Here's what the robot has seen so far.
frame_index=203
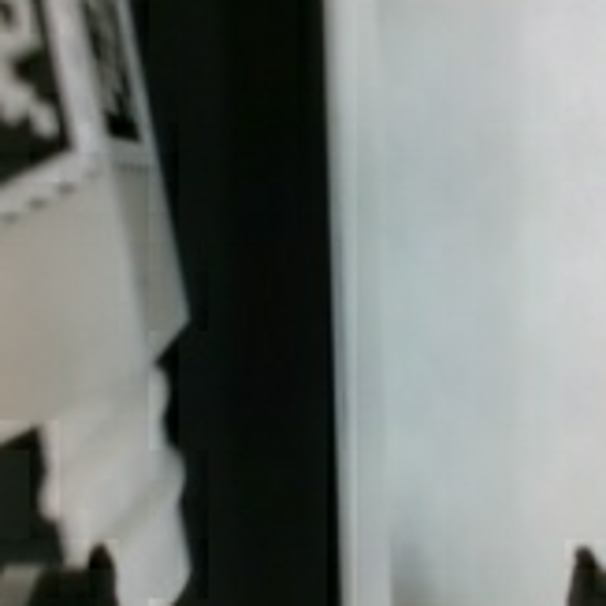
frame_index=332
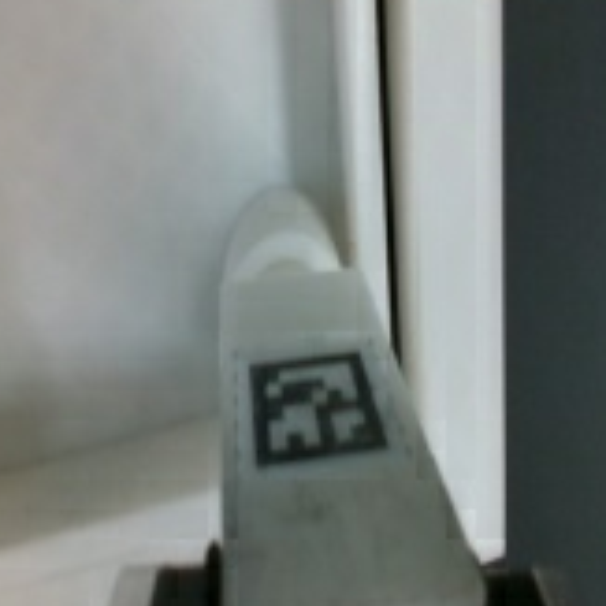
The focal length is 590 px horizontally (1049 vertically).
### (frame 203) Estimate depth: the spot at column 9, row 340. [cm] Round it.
9

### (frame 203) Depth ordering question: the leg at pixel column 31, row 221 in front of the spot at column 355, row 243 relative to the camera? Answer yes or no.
Yes.

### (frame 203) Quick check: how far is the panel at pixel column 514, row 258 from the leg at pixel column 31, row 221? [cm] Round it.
9

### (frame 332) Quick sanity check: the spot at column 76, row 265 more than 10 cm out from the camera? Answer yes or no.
Yes.

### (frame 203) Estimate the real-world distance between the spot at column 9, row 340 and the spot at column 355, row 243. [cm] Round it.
6

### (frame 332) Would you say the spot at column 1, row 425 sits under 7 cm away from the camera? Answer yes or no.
No.

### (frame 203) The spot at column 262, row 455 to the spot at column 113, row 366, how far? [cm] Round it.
4

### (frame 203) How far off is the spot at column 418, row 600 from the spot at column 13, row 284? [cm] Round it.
8

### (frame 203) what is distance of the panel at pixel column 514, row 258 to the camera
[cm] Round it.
12

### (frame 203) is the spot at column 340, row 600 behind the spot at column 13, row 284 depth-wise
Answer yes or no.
Yes.

